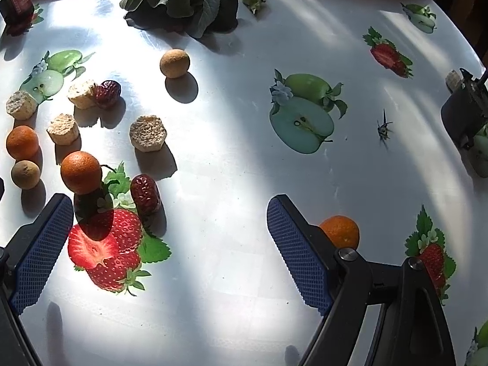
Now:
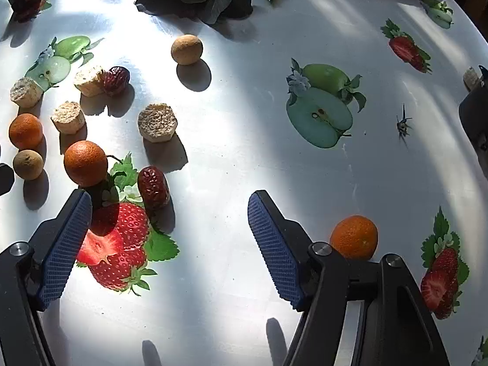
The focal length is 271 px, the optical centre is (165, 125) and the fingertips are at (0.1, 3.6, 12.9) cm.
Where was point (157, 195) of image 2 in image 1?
[149, 201]
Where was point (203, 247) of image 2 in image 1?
[193, 248]
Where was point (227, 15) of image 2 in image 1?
[213, 29]
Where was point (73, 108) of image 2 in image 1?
[67, 120]
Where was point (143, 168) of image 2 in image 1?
[136, 176]
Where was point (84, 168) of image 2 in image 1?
[80, 176]
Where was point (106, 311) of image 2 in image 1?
[104, 311]
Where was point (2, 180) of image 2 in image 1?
out of view
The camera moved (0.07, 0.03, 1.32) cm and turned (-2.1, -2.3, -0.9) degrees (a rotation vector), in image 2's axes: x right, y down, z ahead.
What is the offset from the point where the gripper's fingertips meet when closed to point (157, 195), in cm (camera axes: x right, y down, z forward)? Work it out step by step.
In image 1: (149, 201)
Lens distortion: small
With the camera's turn undone = (149, 201) rotated by (2.1, 2.3, 0.9) degrees = (159, 190)
Shift in y = 190 - 195 = -5 px, too small to triangulate
Depth ≈ 16.6 cm
Right of the camera = (x - centre x) · depth / focal length = (157 - 165) · 16.6 / 271 = -0.5 cm
Down from the camera = (y - centre y) · depth / focal length = (195 - 125) · 16.6 / 271 = 4.3 cm
Offset = (right, down, depth) - fingertips = (-0.5, 4.3, 16.6) - (0.1, 3.6, 12.9) = (-0.6, 0.7, 3.7) cm
Between the fingers? no
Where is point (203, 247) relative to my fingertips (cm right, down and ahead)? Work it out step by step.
In image 1: (193, 248)
Lens distortion: too large to triangulate
Depth ≈ 15.7 cm
Right of the camera ≈ 2.4 cm
Down from the camera ≈ 7.7 cm
Offset = (right, down, depth) - fingertips = (2.4, 7.7, 15.7) - (0.1, 3.6, 12.9) = (2.3, 4.1, 2.8) cm
Between the fingers? no
